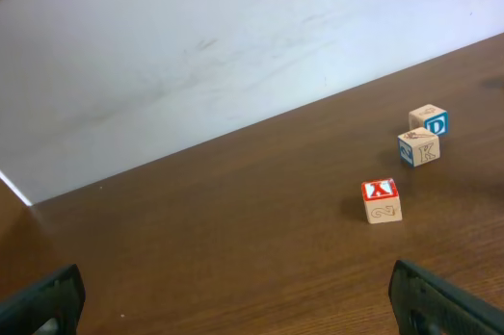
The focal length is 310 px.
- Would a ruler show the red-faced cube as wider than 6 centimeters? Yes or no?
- no
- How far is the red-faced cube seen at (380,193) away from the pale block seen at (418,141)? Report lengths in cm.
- 9.1 centimeters
